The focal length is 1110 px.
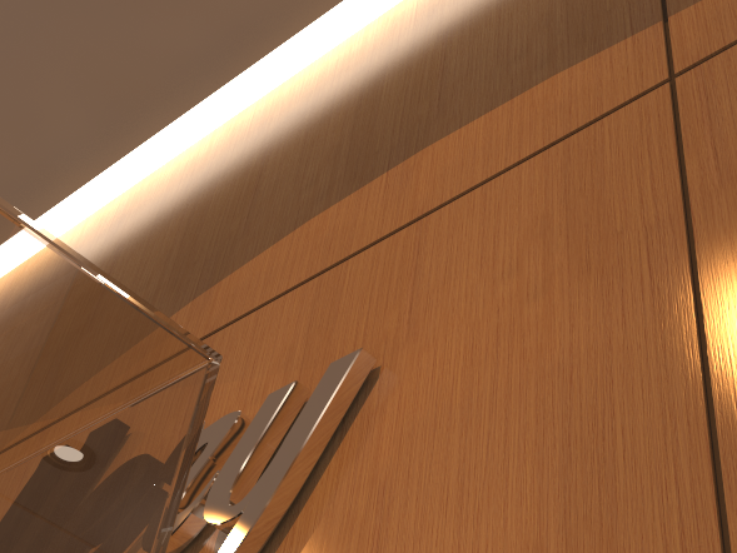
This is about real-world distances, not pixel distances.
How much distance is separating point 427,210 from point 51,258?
0.86 meters

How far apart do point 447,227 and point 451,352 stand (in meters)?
0.26

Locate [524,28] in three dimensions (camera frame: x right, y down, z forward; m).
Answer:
(0.27, -0.43, 1.87)

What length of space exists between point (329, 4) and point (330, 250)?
679 millimetres

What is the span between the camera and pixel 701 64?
1457 millimetres

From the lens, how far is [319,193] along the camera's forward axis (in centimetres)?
206

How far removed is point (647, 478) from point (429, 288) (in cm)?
56

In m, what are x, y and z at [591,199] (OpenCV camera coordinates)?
(0.30, -0.10, 1.46)

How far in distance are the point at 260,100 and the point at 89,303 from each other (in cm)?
165

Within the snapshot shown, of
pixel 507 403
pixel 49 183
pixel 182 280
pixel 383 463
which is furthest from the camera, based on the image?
pixel 49 183

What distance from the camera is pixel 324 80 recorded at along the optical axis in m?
2.38

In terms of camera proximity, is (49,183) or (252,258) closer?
(252,258)

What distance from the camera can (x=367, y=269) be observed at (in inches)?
69.6

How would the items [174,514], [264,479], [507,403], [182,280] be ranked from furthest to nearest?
[182,280], [264,479], [507,403], [174,514]

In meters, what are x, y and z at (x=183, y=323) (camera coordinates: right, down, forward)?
(-0.35, 0.09, 2.14)

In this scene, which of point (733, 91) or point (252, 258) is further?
point (252, 258)

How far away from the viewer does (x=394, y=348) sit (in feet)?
5.18

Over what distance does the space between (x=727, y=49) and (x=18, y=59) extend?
169cm

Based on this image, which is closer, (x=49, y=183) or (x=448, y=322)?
(x=448, y=322)

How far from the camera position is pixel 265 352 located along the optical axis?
184 cm

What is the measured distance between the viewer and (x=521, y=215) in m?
1.55

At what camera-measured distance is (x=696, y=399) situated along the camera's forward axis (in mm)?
1132

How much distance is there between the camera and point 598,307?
1.32 metres
